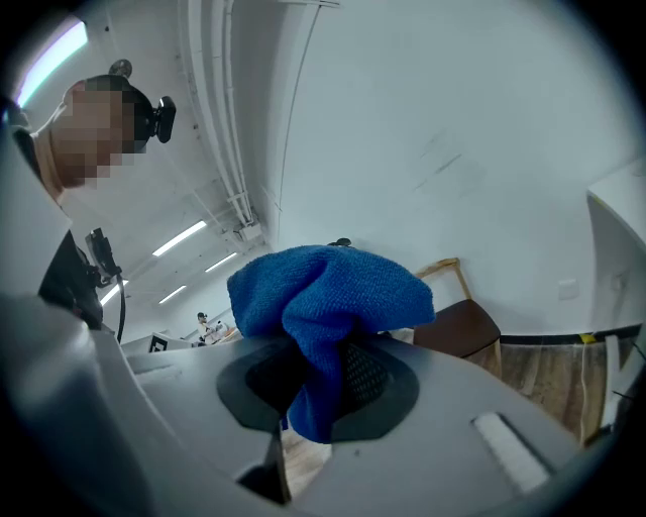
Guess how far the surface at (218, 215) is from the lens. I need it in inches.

132.4 inches

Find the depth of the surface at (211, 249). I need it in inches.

175.6 inches

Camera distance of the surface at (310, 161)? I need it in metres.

1.190 metres

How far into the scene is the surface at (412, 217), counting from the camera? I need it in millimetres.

752 millimetres

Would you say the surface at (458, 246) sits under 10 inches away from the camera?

no

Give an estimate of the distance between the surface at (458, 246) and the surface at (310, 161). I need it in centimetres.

123.4 centimetres

